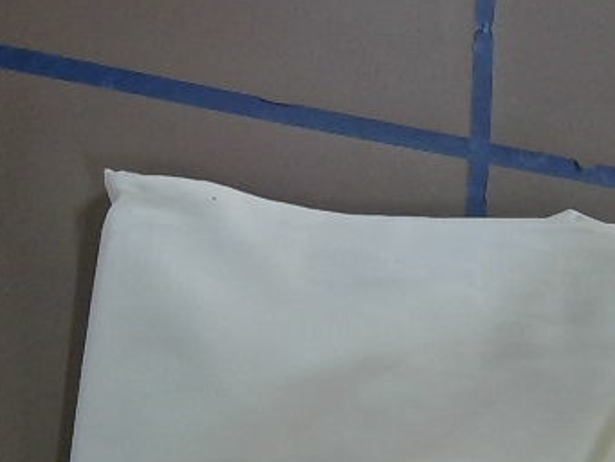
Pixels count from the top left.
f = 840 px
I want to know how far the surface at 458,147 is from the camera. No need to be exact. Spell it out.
Fifteen inches.
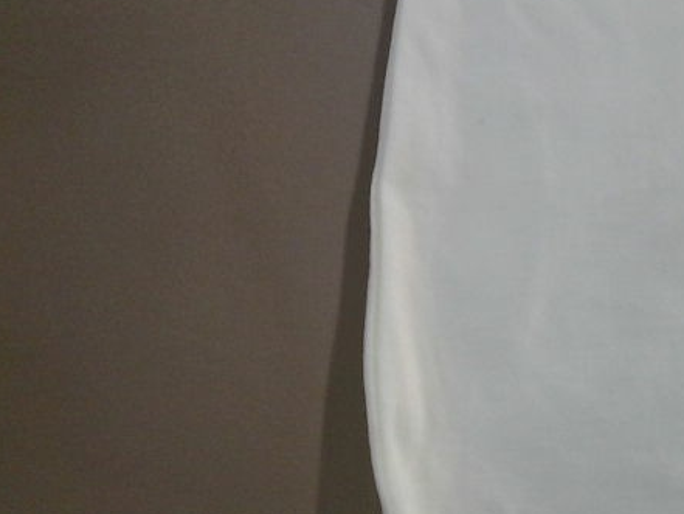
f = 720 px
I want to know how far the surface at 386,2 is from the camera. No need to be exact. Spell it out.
Seven inches.
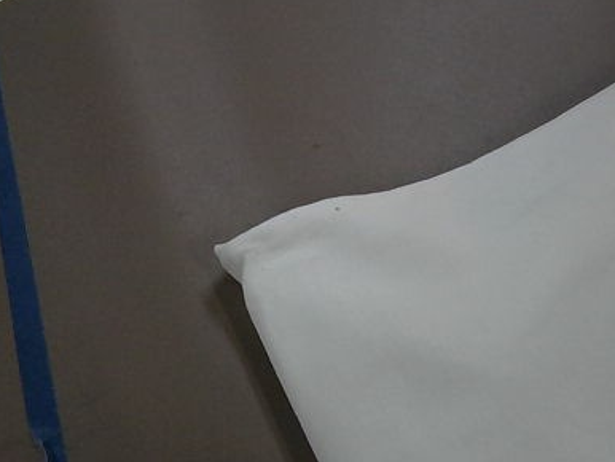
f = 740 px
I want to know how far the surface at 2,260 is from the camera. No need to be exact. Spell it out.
Eleven inches.
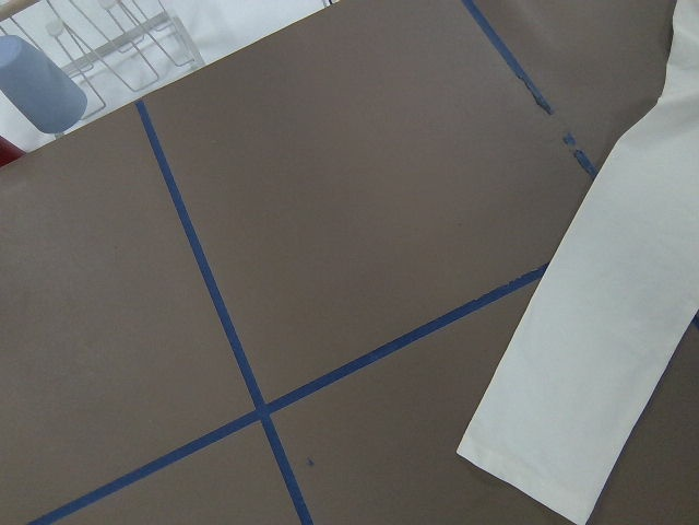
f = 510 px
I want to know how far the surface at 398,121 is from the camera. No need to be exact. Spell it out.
Twenty-two inches.
